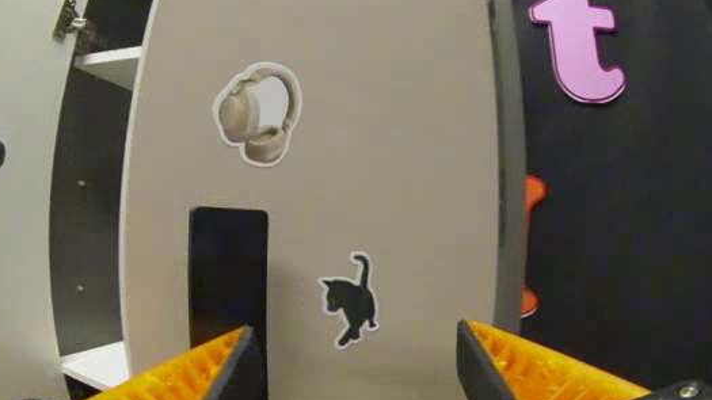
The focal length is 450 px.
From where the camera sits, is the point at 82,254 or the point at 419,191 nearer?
the point at 419,191

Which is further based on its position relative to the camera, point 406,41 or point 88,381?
point 88,381

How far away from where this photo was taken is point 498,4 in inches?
12.07

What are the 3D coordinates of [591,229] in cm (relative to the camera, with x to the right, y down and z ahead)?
(42.3, 7.8, 70.5)

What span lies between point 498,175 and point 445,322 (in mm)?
124

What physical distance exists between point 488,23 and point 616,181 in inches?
21.67

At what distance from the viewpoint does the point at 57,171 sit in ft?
1.486

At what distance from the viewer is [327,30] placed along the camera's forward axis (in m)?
0.223

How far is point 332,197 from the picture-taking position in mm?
228

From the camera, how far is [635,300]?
0.668 meters

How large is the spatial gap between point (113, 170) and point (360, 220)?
484 millimetres

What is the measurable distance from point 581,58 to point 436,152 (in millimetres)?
633

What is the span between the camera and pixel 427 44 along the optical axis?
0.268 m

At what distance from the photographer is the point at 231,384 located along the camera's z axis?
0.367 feet

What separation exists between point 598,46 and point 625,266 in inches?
18.91

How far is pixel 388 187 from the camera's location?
24.9 centimetres

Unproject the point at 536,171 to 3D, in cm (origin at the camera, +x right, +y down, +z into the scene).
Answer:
(32.5, -4.8, 73.5)

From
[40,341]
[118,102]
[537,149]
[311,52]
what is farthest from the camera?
[537,149]

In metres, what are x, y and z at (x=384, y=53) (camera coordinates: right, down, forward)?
(0.018, -0.099, 0.246)

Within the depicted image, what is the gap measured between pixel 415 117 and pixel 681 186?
693mm

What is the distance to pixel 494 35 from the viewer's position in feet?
1.015

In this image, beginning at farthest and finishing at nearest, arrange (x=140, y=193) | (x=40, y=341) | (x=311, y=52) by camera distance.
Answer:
(x=40, y=341), (x=311, y=52), (x=140, y=193)

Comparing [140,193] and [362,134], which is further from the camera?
[362,134]
